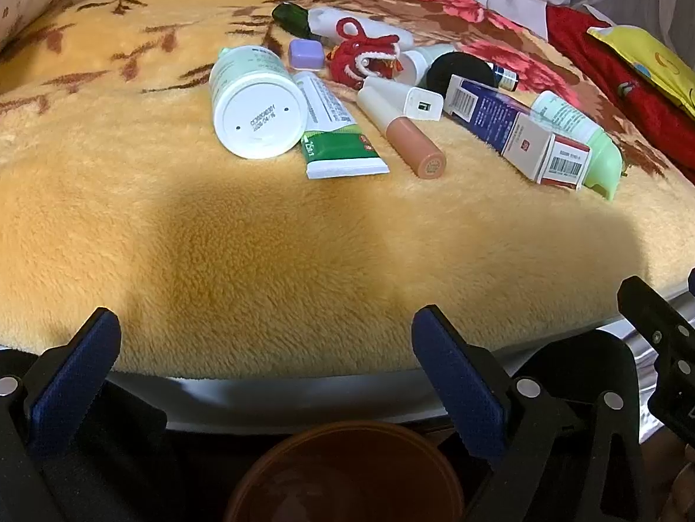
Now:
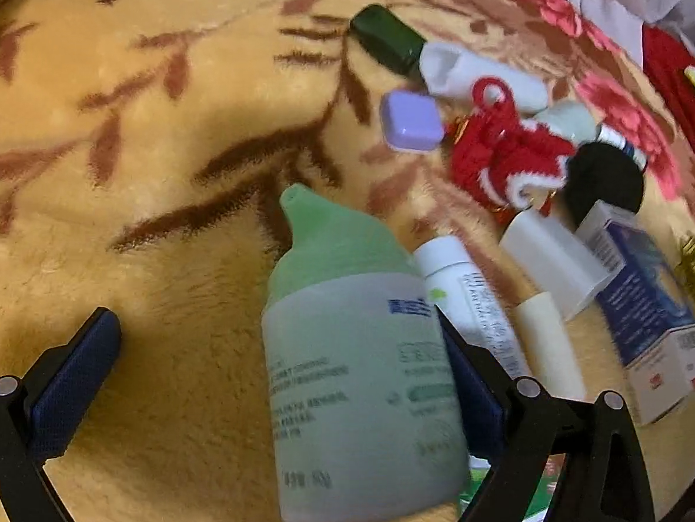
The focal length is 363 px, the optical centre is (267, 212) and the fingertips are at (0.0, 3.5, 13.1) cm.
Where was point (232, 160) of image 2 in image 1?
[200, 70]
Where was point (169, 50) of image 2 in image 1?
[164, 32]
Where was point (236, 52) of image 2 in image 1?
[203, 32]
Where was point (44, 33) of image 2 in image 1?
[80, 28]
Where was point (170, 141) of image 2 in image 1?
[166, 66]
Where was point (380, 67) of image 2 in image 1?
[291, 36]
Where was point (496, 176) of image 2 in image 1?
[351, 63]
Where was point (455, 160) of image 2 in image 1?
[332, 67]
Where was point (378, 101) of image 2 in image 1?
[287, 49]
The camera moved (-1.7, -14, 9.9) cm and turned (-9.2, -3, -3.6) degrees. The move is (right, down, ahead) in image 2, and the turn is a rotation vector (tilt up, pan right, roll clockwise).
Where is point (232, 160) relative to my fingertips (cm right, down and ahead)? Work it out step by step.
Same point in image 1: (200, 70)
Lens distortion: too large to triangulate
Depth by eye ≈ 16.1 cm
Right of the camera = (x - centre x) × depth / focal length = (232 - 267) × 16.1 / 363 = -1.6 cm
Down from the camera = (y - centre y) × depth / focal length = (160 - 212) × 16.1 / 363 = -2.3 cm
From the fingertips = (right, down, depth) - fingertips = (-1.6, -2.3, 16.1) - (0.0, 3.5, 13.1) = (-1.6, -5.8, 3.0) cm
Between the fingers? no
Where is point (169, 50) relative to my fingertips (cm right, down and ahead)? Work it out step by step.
Same point in image 1: (164, 32)
Lens distortion: too large to triangulate
Depth by eye ≈ 19.9 cm
Right of the camera ≈ -6.0 cm
Down from the camera ≈ -9.8 cm
From the fingertips = (right, down, depth) - fingertips = (-6.0, -9.8, 19.9) - (0.0, 3.5, 13.1) = (-6.0, -13.3, 6.8) cm
Between the fingers? no
